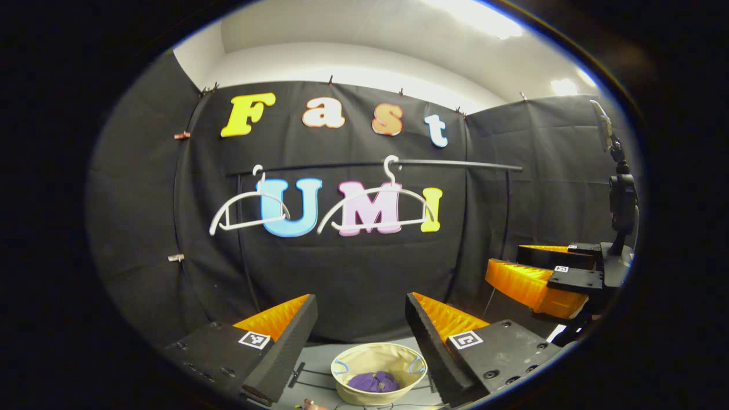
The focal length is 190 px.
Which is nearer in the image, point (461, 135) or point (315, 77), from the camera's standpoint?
point (315, 77)

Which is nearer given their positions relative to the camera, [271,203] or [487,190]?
[271,203]

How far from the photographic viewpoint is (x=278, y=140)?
2.711 ft

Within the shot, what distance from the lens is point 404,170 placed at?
103.5cm

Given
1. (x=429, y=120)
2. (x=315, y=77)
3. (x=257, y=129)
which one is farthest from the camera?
(x=429, y=120)

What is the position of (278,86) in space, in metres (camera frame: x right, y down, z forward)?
(-0.526, -0.848, 0.845)

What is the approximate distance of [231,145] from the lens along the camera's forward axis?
740 mm

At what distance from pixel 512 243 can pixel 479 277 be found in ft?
1.286

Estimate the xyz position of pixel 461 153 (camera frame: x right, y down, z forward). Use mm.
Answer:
(718, -437, 1194)

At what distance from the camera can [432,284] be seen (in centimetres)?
110.1

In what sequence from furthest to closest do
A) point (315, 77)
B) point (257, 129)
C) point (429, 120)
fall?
point (429, 120), point (315, 77), point (257, 129)

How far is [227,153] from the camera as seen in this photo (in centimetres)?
73.2

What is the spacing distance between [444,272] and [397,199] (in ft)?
2.259

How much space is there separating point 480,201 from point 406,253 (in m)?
0.643

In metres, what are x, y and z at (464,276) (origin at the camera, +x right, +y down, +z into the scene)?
(0.728, 0.582, 1.114)

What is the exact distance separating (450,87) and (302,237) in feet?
8.268

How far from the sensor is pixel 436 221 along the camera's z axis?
109.6 centimetres

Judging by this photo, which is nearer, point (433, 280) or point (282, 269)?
point (282, 269)

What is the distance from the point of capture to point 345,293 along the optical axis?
0.922 metres

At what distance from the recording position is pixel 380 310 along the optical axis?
0.983 m

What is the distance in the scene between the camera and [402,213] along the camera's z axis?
1.021 metres

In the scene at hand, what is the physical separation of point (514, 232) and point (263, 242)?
4.352 feet

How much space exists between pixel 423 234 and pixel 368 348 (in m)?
0.783
